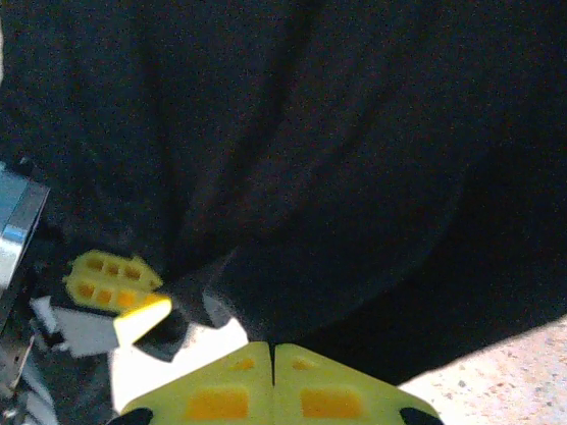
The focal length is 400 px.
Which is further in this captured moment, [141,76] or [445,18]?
[141,76]

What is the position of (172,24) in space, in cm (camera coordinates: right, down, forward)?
(-8.9, -15.1, 31.8)

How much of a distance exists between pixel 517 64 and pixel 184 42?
9.12 inches

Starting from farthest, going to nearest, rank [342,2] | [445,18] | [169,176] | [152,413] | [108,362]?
[108,362] → [169,176] → [342,2] → [445,18] → [152,413]

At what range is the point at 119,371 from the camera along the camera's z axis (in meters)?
0.355

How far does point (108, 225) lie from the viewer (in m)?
0.355

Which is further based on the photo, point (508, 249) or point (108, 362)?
point (108, 362)

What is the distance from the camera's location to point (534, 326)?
0.193 meters

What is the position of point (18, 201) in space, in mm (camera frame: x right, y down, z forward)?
(-126, -5, 183)

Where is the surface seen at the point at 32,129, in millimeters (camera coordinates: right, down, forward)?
(-273, -90, 421)

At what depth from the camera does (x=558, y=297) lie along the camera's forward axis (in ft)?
0.615

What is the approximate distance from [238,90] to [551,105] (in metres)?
0.187

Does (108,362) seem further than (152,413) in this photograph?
Yes

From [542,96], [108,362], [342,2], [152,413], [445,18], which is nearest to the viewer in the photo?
[152,413]

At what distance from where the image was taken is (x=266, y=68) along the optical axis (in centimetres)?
27.2

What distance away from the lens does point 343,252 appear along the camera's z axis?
24.0cm

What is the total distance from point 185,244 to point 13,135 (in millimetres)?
289

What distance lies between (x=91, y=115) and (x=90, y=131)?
16mm

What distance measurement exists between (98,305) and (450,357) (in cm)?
19.6

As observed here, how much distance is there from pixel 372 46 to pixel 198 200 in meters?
0.156

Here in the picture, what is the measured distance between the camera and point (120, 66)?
0.350 meters

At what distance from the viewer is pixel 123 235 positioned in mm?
342

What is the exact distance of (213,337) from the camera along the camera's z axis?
298mm
